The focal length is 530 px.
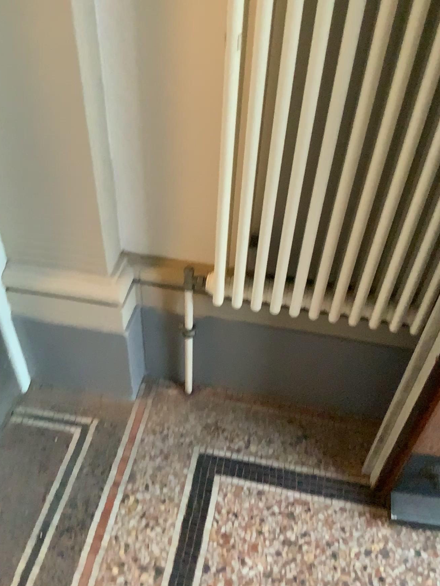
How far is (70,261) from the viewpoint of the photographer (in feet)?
4.29

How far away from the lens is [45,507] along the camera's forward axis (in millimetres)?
1322

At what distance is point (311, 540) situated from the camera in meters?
1.30

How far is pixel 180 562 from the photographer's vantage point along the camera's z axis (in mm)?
1248

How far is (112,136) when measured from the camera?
1158mm

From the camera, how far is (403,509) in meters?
1.33

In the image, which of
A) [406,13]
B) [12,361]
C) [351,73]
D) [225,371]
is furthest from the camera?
[225,371]

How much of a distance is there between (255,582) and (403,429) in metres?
0.49

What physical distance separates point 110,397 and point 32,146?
0.77 metres

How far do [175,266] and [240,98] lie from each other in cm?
54

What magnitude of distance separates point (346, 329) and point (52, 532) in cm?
86

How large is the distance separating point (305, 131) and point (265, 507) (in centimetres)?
93

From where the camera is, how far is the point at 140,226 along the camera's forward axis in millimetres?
1318

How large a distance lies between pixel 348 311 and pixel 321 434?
0.46 m

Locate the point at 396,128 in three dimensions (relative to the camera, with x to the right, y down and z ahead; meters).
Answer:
(0.30, -0.28, 0.91)

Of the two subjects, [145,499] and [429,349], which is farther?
[145,499]

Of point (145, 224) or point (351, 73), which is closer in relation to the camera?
point (351, 73)

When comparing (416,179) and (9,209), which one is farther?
(9,209)

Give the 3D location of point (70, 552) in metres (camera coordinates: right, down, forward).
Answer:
(-0.35, 0.61, 1.25)

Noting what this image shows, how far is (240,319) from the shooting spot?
4.35ft

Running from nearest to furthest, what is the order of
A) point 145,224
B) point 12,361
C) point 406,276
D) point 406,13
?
1. point 406,13
2. point 406,276
3. point 145,224
4. point 12,361

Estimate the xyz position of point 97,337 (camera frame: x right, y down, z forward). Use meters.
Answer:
(-0.32, 0.12, 1.40)

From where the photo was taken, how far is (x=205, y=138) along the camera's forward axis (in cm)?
113
